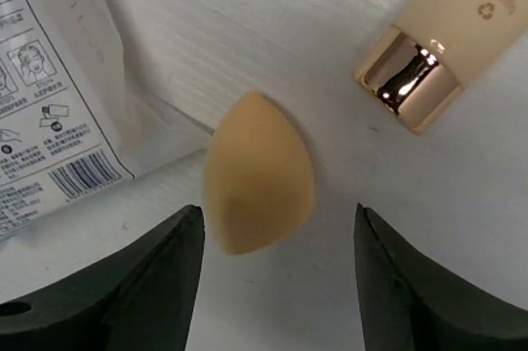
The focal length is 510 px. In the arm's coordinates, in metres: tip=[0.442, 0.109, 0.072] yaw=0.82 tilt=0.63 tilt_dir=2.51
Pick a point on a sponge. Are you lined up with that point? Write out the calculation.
Sponge: at (260, 197)
Spot straight below the gripper: (287, 188)
Gap right in the image ≈ -0.009 m
Gap up in the image ≈ -0.002 m
Image right, in the arm's axes = (cos(yaw), sin(yaw)) = (cos(0.82), sin(0.82)) = (0.682, 0.731)
Image up, in the arm's axes = (-sin(yaw), cos(yaw)) = (-0.731, 0.682)
Move = gap right · image right + gap up · image up = -0.009 · (0.682, 0.731) + (-0.002) · (-0.731, 0.682) = (-0.005, -0.008) m
Target = tip + move = (0.442, 0.109) + (-0.005, -0.008) = (0.437, 0.101) m
Length of the move = √((-0.005)² + (-0.008)²) = 0.009 m
Lined up (within 0.02 m)? 0.009 < 0.02, so yes
